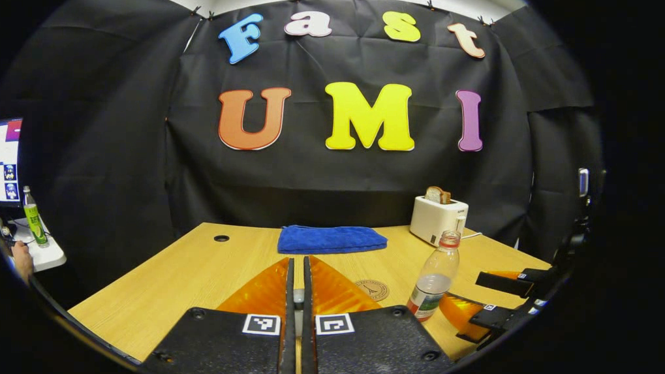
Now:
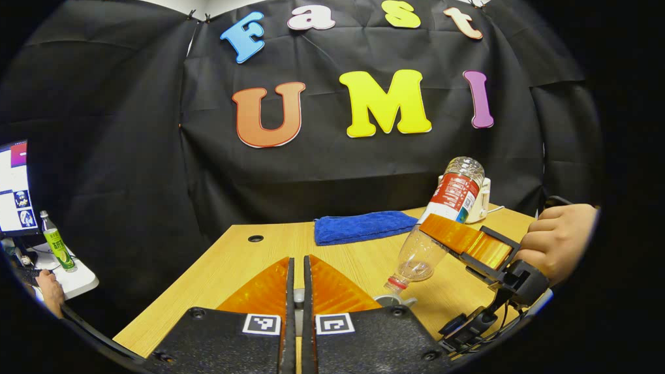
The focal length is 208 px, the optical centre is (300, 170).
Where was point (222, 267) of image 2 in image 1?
[180, 262]
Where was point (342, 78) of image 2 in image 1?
[329, 88]
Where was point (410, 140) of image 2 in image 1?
[390, 157]
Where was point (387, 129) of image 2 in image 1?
[367, 144]
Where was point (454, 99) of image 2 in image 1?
[443, 119]
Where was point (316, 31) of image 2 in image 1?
[311, 37]
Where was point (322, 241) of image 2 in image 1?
[284, 249]
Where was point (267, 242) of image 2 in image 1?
[232, 243]
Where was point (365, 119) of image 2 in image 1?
[345, 132]
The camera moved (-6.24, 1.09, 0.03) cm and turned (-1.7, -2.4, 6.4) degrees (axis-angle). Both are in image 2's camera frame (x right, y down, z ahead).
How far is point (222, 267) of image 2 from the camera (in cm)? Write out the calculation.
Match in image 1: (180, 262)
Lens distortion: too large to triangulate
Depth by eye ~ 44.0 cm
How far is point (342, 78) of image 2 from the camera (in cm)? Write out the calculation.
Match in image 1: (329, 88)
Lens distortion: too large to triangulate
Depth by eye ~ 71.4 cm
